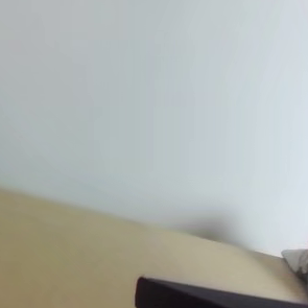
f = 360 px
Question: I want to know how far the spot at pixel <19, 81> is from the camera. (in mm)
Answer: 609

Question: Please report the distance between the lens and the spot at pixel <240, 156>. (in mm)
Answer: 880

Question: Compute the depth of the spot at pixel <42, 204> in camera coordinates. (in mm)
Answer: 528

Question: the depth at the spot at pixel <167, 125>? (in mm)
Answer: 766

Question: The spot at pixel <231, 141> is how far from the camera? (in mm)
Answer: 853

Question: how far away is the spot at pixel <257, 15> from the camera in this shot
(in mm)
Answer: 790

